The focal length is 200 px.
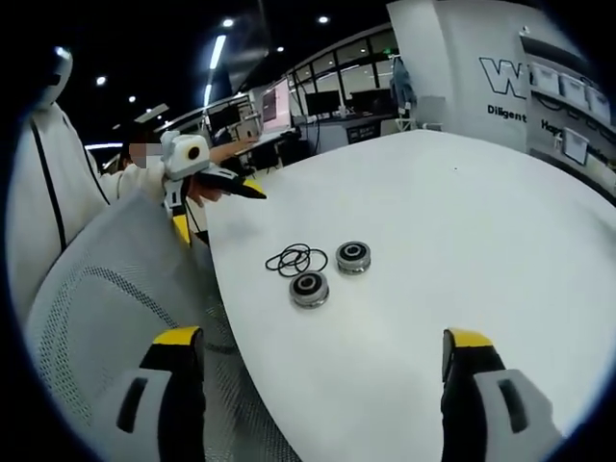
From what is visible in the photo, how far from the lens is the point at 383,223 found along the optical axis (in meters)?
0.301

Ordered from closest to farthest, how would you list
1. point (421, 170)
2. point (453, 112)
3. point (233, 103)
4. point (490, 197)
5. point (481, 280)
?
point (481, 280) < point (490, 197) < point (421, 170) < point (453, 112) < point (233, 103)

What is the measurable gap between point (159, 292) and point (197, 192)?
215 mm

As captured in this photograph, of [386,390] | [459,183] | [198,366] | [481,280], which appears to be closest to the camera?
[198,366]

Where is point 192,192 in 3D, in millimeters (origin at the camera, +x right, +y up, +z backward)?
(-230, 83, -321)

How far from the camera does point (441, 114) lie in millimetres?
1676

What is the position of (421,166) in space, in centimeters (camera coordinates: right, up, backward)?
(28.1, 19.1, -47.6)

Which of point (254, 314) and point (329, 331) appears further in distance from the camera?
point (254, 314)

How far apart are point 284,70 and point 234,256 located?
17.802 ft

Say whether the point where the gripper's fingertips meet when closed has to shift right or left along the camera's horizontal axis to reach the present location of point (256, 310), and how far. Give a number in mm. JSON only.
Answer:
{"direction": "left", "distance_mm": 74}

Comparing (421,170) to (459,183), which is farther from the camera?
(421,170)

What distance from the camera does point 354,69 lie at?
300.6 centimetres

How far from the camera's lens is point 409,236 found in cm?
26.5

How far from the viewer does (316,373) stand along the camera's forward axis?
146mm

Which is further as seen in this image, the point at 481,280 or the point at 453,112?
the point at 453,112

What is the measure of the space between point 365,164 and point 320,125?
2075 mm

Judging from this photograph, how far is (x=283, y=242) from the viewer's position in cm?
31.7

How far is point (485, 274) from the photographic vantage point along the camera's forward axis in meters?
0.176

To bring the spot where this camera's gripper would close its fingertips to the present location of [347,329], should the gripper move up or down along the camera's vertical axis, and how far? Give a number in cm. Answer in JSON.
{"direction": "down", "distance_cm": 2.6}

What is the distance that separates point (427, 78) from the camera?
5.094 feet

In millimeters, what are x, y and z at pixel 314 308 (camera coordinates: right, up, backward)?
(-3, -76, -206)

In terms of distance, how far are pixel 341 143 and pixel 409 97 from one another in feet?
3.528

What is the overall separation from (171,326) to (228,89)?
17.912 feet

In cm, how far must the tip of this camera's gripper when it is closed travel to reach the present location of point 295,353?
6.7

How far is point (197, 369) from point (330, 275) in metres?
0.186

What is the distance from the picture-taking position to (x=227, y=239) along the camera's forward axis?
0.365m

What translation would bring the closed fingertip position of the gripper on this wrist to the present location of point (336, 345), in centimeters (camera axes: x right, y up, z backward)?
(1.4, -3.7, -4.1)
